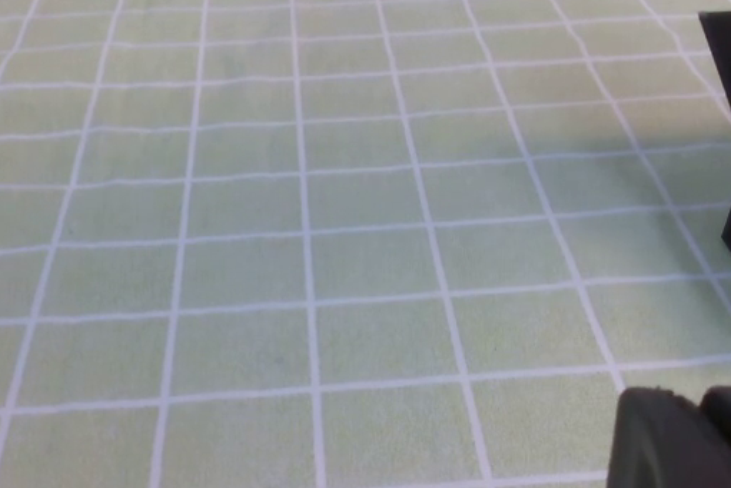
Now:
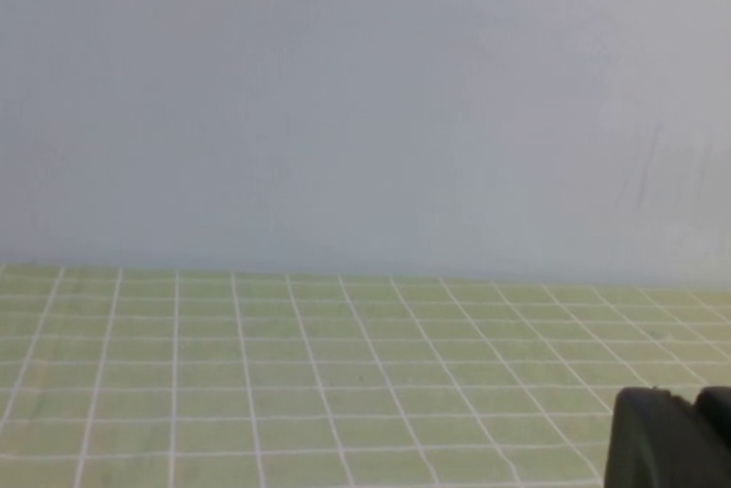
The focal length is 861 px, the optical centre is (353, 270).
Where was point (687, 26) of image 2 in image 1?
out of view
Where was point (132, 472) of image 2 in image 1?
[254, 57]
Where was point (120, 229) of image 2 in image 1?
out of view
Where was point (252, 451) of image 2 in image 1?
[379, 34]
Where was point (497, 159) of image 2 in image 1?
out of view
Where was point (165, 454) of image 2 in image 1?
[287, 39]
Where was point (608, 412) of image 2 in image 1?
out of view
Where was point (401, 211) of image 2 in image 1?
out of view
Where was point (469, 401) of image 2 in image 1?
out of view
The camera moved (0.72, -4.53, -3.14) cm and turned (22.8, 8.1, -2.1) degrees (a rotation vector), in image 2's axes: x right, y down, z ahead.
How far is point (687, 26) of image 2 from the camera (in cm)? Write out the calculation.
Match in image 1: out of view, so can't triangulate
Depth by eye ≈ 78.3 cm
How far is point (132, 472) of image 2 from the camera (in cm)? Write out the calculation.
Match in image 1: (254, 57)
Lens distortion: small
Corrected for the turn = (254, 57) rotated by (-22.8, -8.1, 2.1) degrees = (131, 399)
Parallax in y = 399 - 472 = -73 px
Pixels from centre = 399 - 270 = 129 px
Depth = (focal length · move down - pixels from centre · move ahead) / parallax = (861 · (-4.53) - 129 · (-3.14)) / (-73) = (-3900.33 - (-405.06)) / (-73) = -3495.27 / (-73) = 47.9 cm
